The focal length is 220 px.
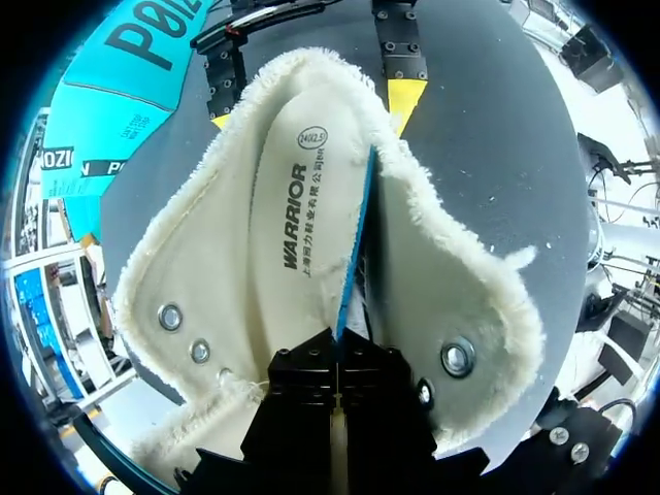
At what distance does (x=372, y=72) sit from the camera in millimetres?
104

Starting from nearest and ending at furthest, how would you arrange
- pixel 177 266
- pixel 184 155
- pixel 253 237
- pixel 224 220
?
pixel 177 266
pixel 224 220
pixel 253 237
pixel 184 155

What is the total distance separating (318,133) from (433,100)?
8.1cm

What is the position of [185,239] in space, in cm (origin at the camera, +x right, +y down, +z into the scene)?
(-5.2, -0.5, 6.1)

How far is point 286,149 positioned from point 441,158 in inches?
3.40

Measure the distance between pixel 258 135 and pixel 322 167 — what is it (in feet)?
0.123

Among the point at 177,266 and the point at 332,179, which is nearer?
the point at 177,266

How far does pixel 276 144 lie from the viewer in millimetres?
95

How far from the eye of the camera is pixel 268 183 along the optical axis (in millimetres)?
98

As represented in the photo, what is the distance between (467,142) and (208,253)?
0.148 meters

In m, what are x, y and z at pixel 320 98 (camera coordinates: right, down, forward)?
(-0.008, -0.075, 0.086)

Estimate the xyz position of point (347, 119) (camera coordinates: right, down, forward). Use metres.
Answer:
(0.005, -0.059, 0.083)

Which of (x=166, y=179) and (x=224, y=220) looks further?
(x=166, y=179)

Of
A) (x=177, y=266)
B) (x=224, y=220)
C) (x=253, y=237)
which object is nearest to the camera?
(x=177, y=266)

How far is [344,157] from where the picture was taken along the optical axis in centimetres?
8.7

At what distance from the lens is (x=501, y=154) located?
97mm

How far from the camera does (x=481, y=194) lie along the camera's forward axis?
0.106 meters

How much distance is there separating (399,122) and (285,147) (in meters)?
0.059

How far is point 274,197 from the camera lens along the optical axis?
9.8cm

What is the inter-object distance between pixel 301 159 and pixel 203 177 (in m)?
0.045

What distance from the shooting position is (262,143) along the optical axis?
0.095 m

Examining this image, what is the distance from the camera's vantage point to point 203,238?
7.0 centimetres

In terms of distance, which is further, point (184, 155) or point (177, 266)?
point (184, 155)
